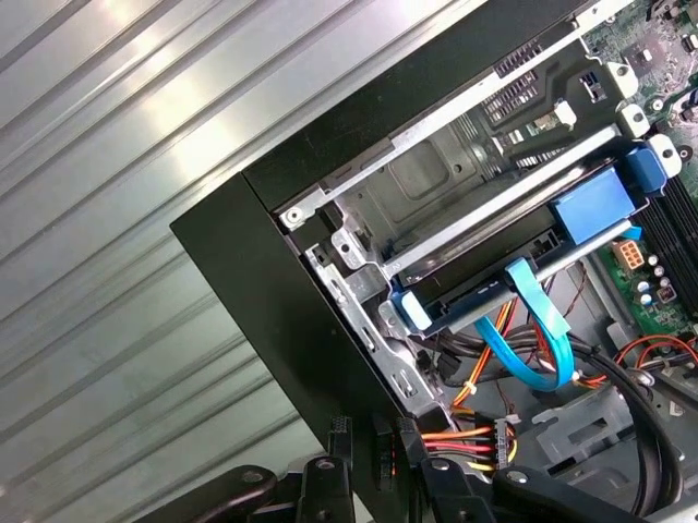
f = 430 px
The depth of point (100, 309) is 35.8 cm.
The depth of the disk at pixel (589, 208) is 17.1 cm.
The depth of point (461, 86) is 15.1 cm.
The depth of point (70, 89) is 33.1 cm.
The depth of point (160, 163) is 33.7 cm.
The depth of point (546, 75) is 19.6 cm.
